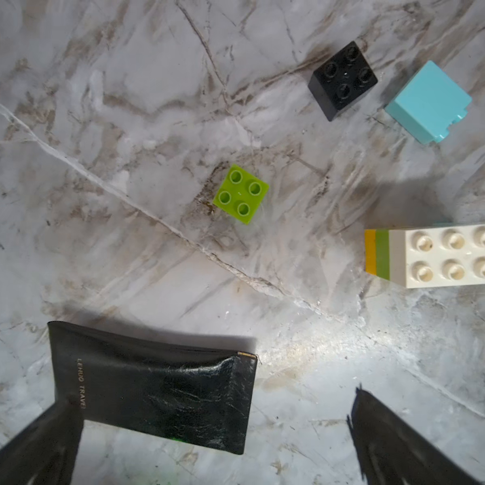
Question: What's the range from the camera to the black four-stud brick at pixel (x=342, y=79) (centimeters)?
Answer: 18.6cm.

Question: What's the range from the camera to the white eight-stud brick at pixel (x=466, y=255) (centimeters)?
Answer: 15.2cm.

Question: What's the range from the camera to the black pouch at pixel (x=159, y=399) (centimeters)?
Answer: 22.5cm.

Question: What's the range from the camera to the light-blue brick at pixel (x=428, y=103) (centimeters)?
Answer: 18.4cm.

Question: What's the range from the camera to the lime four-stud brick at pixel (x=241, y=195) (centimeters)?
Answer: 20.1cm.

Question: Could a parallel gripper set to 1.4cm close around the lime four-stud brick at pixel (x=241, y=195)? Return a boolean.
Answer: false

